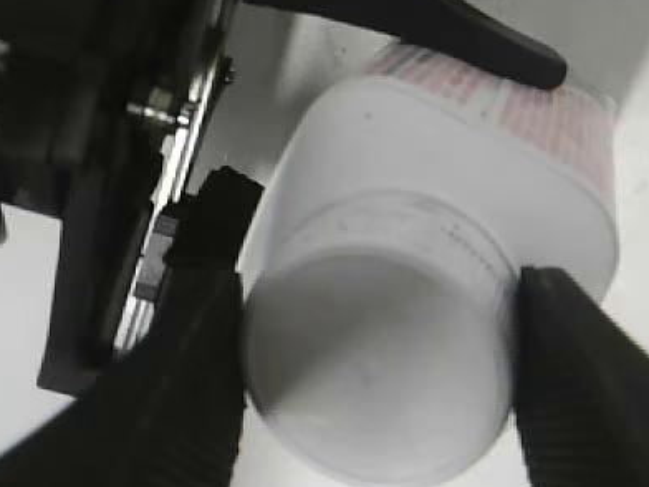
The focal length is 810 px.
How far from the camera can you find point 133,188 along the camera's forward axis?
175 mm

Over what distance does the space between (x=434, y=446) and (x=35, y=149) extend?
0.270 ft

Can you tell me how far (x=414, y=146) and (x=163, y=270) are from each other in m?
0.08

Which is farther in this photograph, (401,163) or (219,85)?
(219,85)

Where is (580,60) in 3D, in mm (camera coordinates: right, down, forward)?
(64, -46, 196)

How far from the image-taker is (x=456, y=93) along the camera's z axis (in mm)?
128

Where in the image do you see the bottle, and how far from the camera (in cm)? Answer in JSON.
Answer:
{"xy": [520, 166], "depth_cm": 11.8}

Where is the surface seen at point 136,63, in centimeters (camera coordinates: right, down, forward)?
(-3.3, -3.2, 14.5)

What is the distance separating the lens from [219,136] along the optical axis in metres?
0.24

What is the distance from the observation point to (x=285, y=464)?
0.28 m

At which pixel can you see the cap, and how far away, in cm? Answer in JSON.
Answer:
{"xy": [373, 370], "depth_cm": 10.4}

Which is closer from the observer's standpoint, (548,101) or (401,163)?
(401,163)

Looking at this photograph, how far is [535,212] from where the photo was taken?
0.380ft

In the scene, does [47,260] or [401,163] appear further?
[47,260]

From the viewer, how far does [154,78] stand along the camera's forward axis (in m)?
0.15

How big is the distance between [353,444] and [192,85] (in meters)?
0.08

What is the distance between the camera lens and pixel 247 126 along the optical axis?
23.8 cm

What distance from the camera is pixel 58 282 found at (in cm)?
18.1
